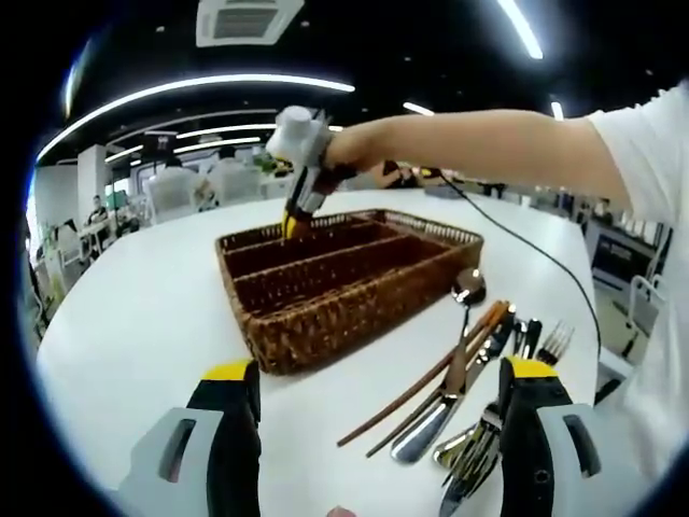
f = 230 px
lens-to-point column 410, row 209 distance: 762 mm
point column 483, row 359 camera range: 165 mm
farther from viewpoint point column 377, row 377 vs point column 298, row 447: point column 377, row 377
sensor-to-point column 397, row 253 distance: 316 mm
